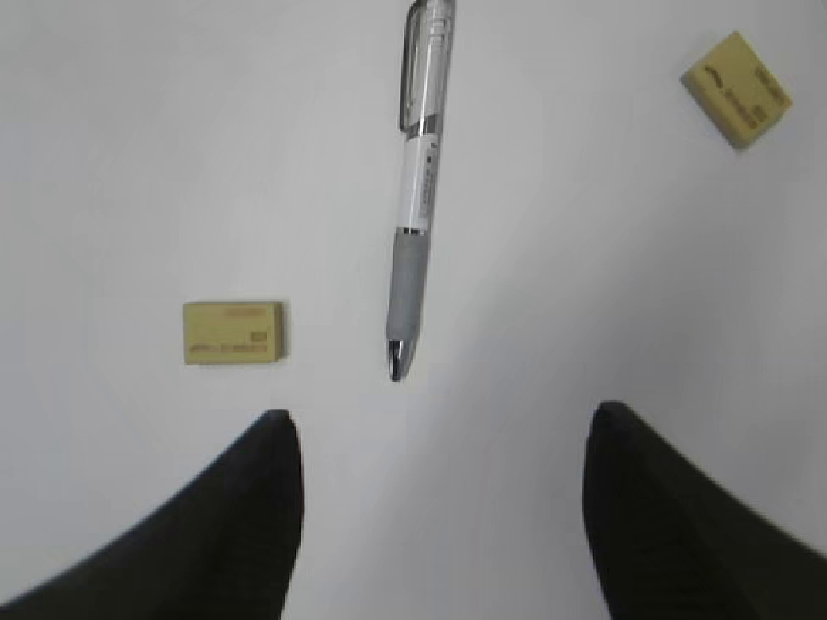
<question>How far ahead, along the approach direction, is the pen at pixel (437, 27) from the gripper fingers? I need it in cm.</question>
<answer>16.4 cm</answer>
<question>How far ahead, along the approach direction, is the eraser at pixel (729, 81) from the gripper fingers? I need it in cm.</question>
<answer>15.3 cm</answer>
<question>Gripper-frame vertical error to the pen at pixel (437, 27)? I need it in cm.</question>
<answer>6.3 cm up</answer>
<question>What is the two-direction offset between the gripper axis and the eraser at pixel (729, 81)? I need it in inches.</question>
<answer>4.0 in to the right, then 1.8 in up</answer>
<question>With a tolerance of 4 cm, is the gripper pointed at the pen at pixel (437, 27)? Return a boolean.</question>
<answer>False</answer>
